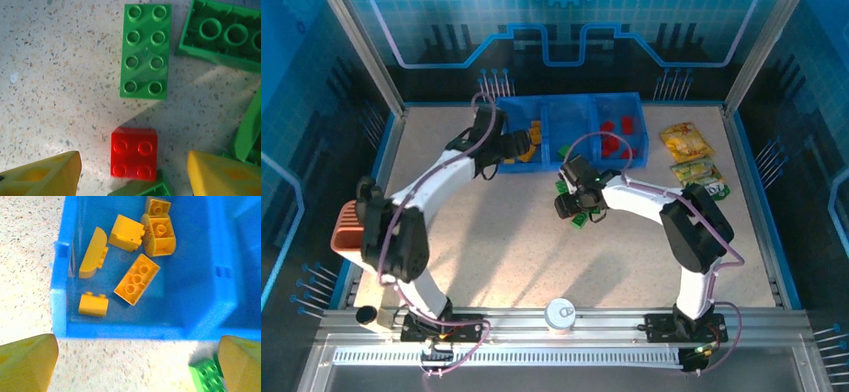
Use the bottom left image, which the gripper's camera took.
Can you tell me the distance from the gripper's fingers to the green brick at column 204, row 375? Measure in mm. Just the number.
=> 198
